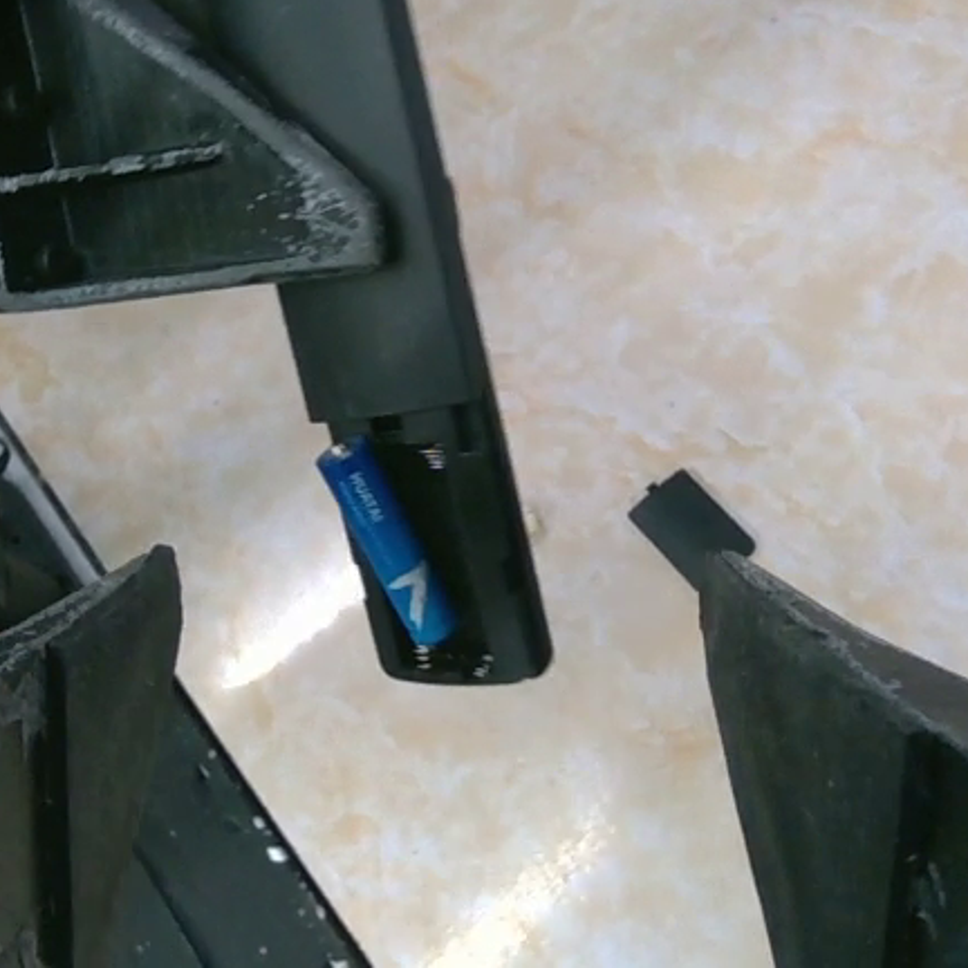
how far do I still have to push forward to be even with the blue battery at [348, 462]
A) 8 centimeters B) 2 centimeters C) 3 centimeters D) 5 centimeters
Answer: C)
